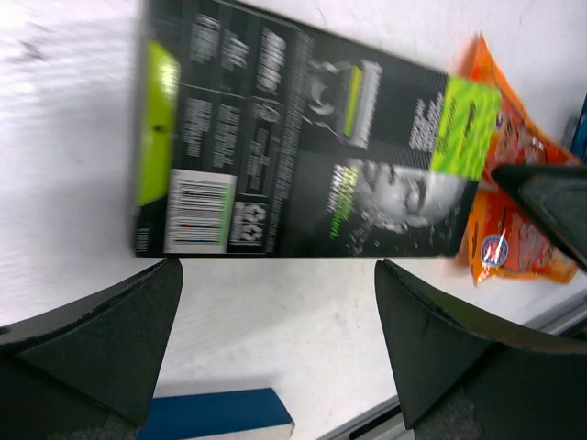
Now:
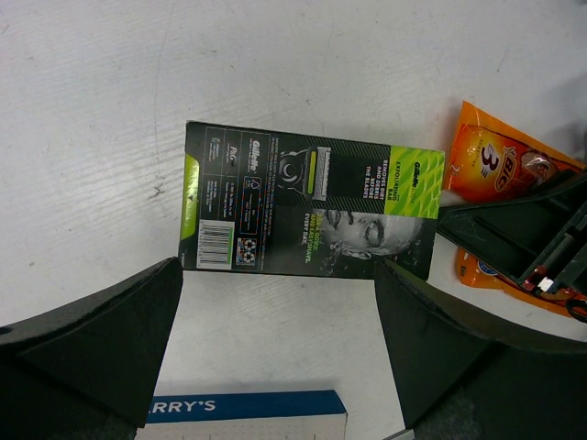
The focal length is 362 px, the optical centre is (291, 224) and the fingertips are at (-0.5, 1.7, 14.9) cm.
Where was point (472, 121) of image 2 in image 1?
[486, 66]
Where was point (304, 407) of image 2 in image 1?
[237, 417]
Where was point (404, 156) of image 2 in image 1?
[461, 91]
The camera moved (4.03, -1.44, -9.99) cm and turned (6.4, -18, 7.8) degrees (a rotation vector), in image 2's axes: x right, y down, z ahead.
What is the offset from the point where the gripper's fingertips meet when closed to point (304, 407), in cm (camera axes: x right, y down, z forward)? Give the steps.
Same point in image 1: (237, 417)
Lens distortion: small
Corrected for the turn = (237, 417) rotated by (-6.4, 18, -7.8) degrees = (384, 474)
Parallax in x = 384 − 304 = 80 px
Pixels from centre = 384 − 291 = 93 px
Depth = (focal length × move right − pixels from centre × move ahead) ÷ parallax = (362 × 4.03 − 93 × (-9.99)) ÷ 80 = (1458.86 − (-929.07)) ÷ 80 = 2387.93 ÷ 80 = 29.8 cm
Right of the camera ≈ 1.0 cm
Down from the camera ≈ 15.2 cm
From the fingertips = (right, down, depth) − fingertips = (1.0, 15.2, 29.8) − (-0.5, 1.7, 14.9) = (1.5, 13.5, 14.9) cm
Between the fingers? no
